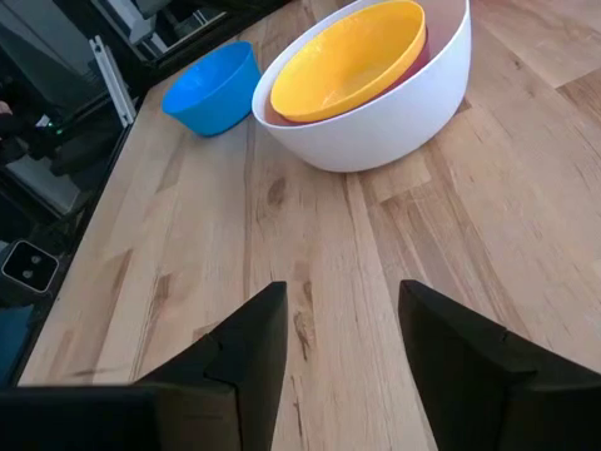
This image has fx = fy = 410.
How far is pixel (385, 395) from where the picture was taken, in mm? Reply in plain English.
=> The depth of pixel (385, 395) is 184 mm.
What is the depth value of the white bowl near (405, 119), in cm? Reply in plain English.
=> Relative to the camera, the white bowl near (405, 119) sits at a depth of 24.1 cm.
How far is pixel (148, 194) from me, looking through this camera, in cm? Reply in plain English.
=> Pixel (148, 194) sits 43.8 cm from the camera.
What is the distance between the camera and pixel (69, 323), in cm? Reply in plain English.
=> The distance between the lens and pixel (69, 323) is 35.4 cm.
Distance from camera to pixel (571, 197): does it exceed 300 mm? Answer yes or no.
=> no
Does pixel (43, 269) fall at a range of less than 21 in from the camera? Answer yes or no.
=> yes
